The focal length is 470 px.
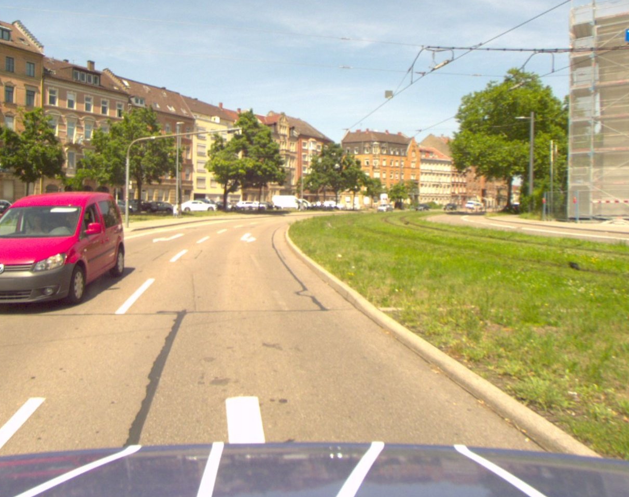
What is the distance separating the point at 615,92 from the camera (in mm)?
33149

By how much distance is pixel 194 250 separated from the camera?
1609 cm

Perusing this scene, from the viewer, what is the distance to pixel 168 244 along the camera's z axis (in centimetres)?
1810

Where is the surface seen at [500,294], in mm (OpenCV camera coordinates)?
(2835, 698, 8475)

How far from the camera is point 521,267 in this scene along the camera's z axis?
1198 centimetres

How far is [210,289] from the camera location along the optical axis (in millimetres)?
9033

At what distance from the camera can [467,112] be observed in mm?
61039

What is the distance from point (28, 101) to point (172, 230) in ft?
123

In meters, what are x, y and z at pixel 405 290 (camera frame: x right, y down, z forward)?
(1.30, 0.64, 8.00)

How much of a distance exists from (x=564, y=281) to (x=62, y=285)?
9.02 metres

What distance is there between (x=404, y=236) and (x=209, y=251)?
8981 millimetres

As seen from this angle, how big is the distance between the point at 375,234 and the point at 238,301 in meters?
14.6

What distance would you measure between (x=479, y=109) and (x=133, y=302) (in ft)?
197

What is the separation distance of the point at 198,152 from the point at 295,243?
2458 inches

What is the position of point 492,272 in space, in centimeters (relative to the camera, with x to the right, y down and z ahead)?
(328, 42, 1022)

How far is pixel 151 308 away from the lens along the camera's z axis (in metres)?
7.37

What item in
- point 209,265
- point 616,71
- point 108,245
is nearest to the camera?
point 108,245

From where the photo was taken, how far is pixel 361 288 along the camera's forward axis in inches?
346

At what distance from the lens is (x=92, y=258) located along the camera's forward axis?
24.7 ft

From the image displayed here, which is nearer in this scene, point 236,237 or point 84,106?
point 236,237

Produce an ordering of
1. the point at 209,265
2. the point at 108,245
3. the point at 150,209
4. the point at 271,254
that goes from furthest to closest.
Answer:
1. the point at 150,209
2. the point at 271,254
3. the point at 209,265
4. the point at 108,245

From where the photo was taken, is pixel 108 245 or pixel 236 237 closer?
pixel 108 245
